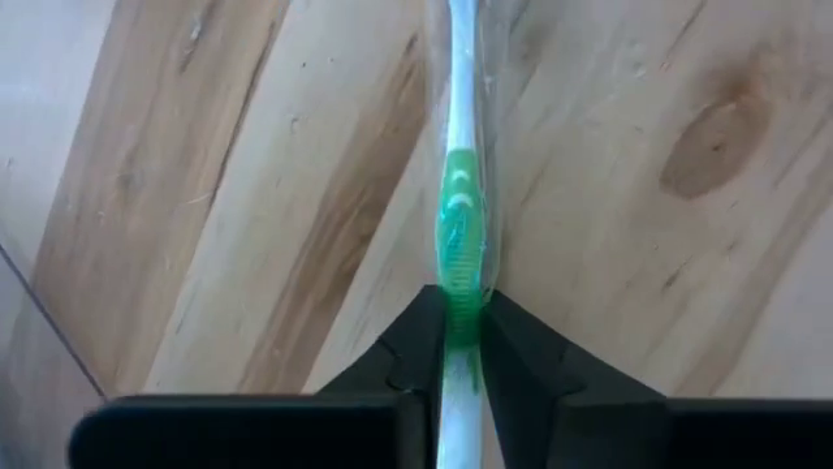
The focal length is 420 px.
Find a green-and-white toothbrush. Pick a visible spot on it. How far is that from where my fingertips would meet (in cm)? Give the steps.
Where the fingertips would meet: at (458, 311), depth: about 11.0 cm
Green-and-white toothbrush: at (461, 210), depth: about 10.1 cm
Ahead = object depth - fingertip depth = 10.1 - 11.0 = -0.9 cm
Right of the fingertips: about 0.0 cm
Down from the fingertips: about -2.6 cm
Straight-line distance = sqrt(ahead^2 + right^2 + down^2) = sqrt((-0.9)^2 + 0.0^2 + (-2.6)^2) = 2.8 cm
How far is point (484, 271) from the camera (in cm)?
11.0
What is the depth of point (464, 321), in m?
0.101
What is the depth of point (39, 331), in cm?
12.7
